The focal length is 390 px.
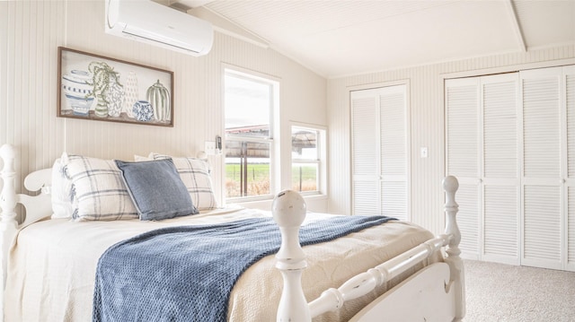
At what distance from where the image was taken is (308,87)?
15.3 feet

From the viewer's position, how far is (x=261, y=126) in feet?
13.4

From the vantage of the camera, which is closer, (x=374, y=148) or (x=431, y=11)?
(x=431, y=11)

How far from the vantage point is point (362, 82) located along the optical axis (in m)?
4.70

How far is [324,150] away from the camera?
4938 mm

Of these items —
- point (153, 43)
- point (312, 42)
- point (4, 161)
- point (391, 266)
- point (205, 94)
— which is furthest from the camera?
point (312, 42)

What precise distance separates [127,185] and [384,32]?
266 centimetres

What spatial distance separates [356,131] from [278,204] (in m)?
3.98

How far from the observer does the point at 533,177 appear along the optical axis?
374 cm

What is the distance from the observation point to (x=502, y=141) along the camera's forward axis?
12.8 ft

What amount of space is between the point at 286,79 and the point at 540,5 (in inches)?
92.9

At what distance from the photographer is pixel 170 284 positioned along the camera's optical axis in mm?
1191

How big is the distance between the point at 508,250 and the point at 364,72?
2452 millimetres

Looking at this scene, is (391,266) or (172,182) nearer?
(391,266)

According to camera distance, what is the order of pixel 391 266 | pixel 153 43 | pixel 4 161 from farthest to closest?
1. pixel 153 43
2. pixel 4 161
3. pixel 391 266

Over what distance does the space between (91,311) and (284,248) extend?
104 cm

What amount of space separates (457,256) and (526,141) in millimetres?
2368

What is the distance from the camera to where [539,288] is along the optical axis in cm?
309

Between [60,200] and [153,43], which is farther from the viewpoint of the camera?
[153,43]

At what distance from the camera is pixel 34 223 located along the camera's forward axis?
2170 millimetres

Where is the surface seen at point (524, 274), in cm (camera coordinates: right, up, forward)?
(210, -101, 349)

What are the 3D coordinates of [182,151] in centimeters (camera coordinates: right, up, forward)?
(-85, 8, 318)

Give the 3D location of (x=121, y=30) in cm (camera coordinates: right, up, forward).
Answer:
(-108, 85, 256)
